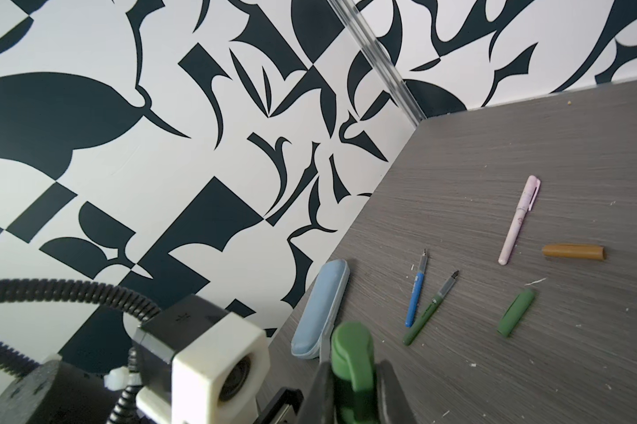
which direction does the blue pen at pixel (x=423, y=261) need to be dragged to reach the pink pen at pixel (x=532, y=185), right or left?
Right.
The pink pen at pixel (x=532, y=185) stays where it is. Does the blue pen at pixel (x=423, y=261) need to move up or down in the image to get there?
Up.
